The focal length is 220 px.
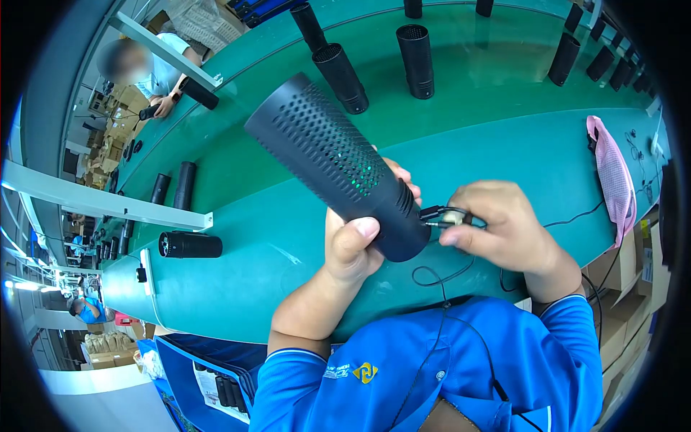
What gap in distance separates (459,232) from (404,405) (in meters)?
0.161

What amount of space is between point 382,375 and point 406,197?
180 millimetres

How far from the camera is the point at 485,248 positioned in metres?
0.150

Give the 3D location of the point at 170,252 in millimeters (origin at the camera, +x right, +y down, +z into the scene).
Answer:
(-342, 75, 344)

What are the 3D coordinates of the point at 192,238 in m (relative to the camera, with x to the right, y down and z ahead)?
(-0.327, 0.051, 0.409)

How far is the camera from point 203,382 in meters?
0.659

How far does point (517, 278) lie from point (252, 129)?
1.403ft

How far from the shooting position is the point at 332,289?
0.757 ft

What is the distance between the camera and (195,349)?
56.5 cm

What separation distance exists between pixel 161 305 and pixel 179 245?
48.5 centimetres

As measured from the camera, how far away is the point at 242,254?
470 millimetres

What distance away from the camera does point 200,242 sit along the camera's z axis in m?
0.437

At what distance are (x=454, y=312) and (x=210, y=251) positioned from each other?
20.32 inches

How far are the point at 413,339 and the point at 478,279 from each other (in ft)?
0.583

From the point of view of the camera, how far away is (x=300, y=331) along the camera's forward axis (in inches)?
11.01

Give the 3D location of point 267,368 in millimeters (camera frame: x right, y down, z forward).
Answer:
(-98, 206, 234)

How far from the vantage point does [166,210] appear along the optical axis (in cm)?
47.5

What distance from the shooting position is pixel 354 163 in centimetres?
13.4
